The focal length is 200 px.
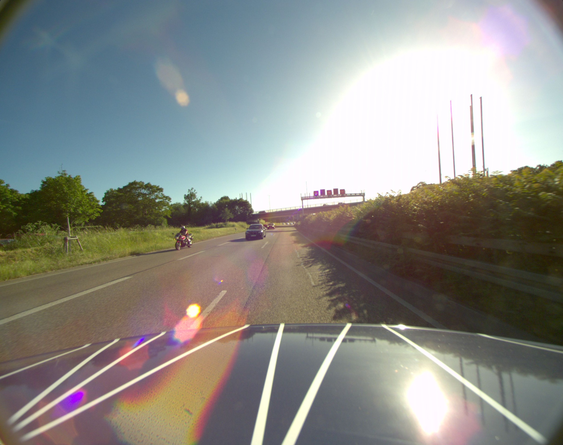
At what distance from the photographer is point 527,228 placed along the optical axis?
282cm

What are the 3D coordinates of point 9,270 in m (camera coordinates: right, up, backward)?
(-10.09, -1.69, -7.30)

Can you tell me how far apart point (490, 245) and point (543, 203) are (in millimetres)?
932

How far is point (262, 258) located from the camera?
9.56 metres

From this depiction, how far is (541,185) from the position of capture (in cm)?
351

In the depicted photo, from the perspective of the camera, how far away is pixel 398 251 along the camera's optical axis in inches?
257

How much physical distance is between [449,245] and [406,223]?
1668 mm

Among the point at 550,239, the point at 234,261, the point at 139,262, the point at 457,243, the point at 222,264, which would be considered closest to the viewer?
the point at 550,239

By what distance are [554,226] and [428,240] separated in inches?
82.5

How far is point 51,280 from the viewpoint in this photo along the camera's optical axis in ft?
22.9

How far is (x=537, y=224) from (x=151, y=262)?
12.3 meters

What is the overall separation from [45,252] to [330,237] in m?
16.3

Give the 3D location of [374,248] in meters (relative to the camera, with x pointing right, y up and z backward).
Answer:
(3.42, -0.88, -7.36)

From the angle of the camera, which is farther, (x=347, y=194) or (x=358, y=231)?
(x=347, y=194)

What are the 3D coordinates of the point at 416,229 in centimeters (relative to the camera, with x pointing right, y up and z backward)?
(378, -14, -557)

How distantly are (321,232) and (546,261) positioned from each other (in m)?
14.4

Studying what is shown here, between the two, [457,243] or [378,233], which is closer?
[457,243]

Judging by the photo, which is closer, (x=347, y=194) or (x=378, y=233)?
(x=378, y=233)

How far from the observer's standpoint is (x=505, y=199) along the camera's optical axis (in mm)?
3891

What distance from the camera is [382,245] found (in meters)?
7.56

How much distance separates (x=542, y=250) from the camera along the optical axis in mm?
2767

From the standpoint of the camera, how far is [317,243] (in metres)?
15.7

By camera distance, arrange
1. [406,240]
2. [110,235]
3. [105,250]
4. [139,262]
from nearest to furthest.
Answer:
1. [406,240]
2. [139,262]
3. [105,250]
4. [110,235]
